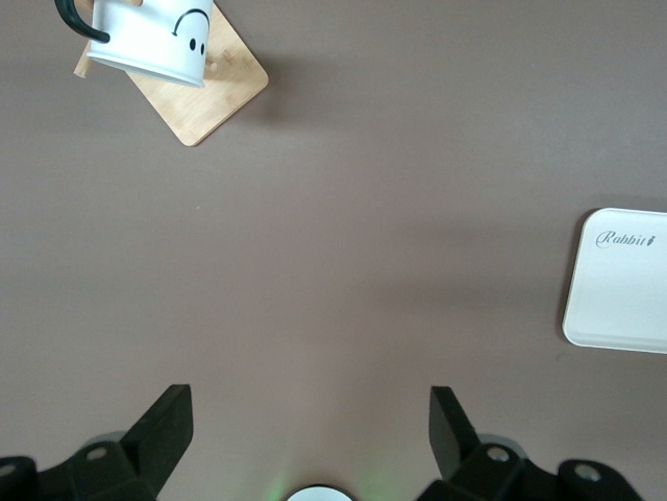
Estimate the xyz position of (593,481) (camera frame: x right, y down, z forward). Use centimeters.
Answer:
(5.9, 5.2, 9.1)

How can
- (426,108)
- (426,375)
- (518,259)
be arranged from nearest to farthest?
(426,108), (518,259), (426,375)

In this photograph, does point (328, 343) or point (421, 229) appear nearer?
point (421, 229)

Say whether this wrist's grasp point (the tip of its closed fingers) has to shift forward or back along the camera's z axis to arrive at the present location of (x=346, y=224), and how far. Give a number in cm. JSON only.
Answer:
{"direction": "forward", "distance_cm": 46.0}

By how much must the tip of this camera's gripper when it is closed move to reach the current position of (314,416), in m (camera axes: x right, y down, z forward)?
(-0.028, 0.214, 0.524)

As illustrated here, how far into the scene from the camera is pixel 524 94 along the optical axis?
58.0 centimetres

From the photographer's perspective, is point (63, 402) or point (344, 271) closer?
point (344, 271)

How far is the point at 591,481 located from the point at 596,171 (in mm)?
630

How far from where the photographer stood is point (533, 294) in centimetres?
63.8

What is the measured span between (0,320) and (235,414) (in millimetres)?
420

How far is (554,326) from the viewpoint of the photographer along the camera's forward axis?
647mm

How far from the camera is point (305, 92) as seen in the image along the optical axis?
1.928 feet

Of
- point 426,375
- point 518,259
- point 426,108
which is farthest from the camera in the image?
point 426,375

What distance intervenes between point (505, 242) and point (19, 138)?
76.2cm

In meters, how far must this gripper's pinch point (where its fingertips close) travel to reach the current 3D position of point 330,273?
0.476

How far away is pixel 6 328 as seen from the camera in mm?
671

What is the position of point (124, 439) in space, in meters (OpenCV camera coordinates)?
(-0.062, 0.054, 0.117)

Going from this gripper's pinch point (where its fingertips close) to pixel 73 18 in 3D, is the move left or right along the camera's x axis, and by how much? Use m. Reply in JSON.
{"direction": "left", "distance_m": 0.187}

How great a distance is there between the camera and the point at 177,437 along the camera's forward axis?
5.45 inches

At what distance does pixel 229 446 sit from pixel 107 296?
328 mm

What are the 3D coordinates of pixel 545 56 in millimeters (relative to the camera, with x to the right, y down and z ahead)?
(297, -282, 570)

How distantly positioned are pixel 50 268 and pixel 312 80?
1.683 ft

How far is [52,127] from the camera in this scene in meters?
0.606

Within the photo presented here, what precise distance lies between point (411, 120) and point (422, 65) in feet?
0.255

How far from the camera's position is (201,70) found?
1.196 feet

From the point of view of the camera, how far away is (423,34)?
569 mm
